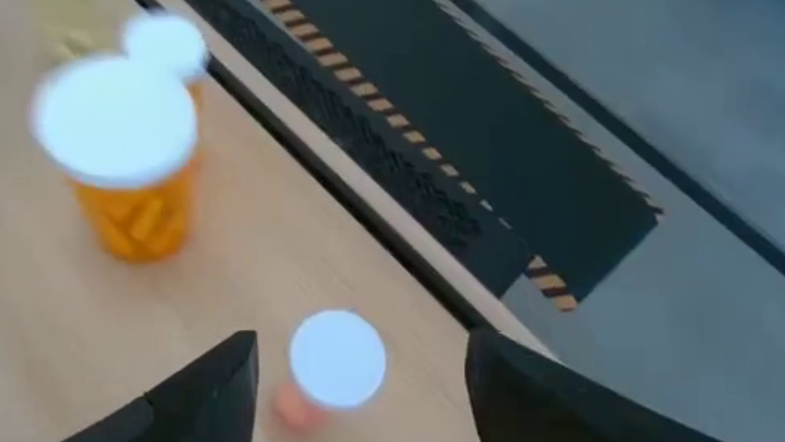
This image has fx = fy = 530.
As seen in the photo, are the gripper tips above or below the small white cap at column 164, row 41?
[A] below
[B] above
A
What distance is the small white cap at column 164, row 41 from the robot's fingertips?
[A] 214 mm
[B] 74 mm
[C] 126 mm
C
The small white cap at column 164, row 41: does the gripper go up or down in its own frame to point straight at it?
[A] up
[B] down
A
